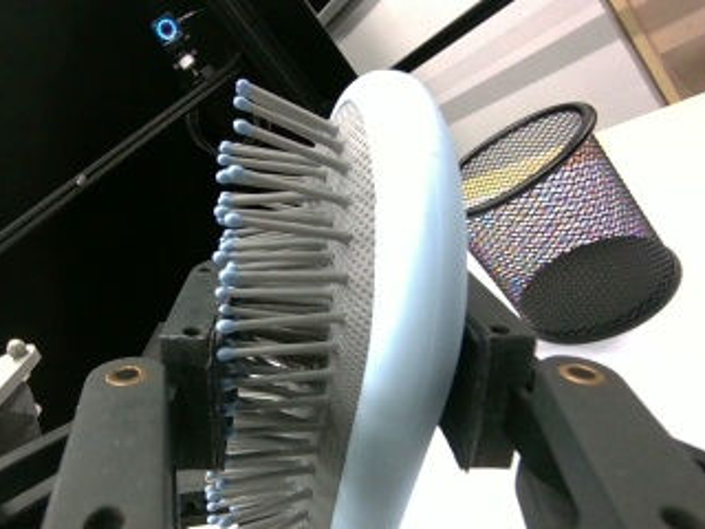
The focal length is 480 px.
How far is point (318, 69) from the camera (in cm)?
152.0
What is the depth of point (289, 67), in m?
1.509
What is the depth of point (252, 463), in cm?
8.1
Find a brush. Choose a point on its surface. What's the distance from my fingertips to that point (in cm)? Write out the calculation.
Where the fingertips would meet: at (323, 291), depth ≈ 11.2 cm
Brush: at (335, 371), depth ≈ 7.8 cm
Ahead = object depth - fingertip depth = 7.8 - 11.2 = -3.4 cm
Right of the fingertips ≈ -0.1 cm
Down from the fingertips ≈ 1.1 cm
Distance = √(ahead² + right² + down²) = √((-3.4)² + (-0.1)² + 1.1²) = 3.6 cm
